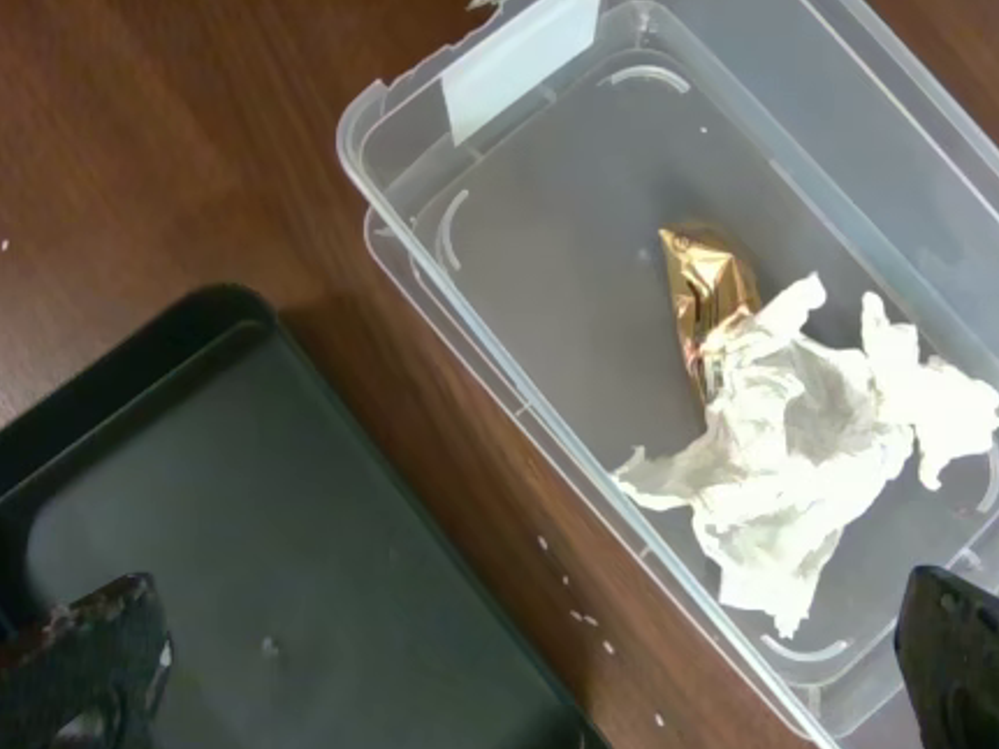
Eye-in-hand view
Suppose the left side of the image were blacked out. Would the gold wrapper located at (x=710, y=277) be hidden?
No.
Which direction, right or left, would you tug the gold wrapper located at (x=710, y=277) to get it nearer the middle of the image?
Left.
